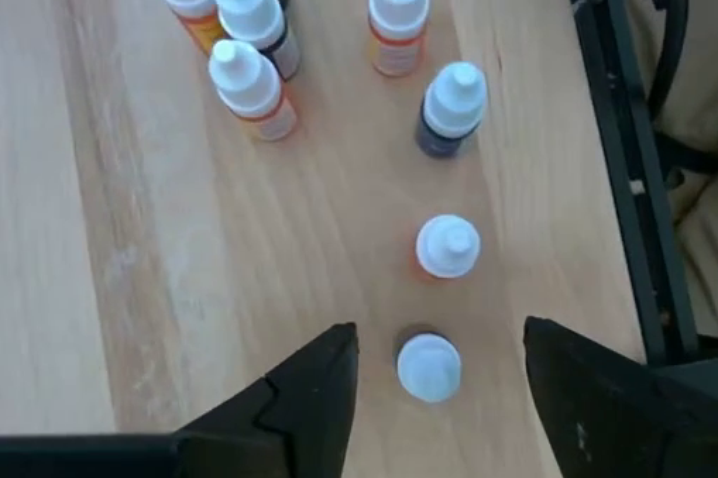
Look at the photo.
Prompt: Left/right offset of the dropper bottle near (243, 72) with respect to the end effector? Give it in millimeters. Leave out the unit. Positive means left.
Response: +50

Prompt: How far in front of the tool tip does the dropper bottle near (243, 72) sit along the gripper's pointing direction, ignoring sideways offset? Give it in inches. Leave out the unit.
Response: 1.3

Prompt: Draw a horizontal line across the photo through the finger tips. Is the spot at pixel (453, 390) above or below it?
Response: below

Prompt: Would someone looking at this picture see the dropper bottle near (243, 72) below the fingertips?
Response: no

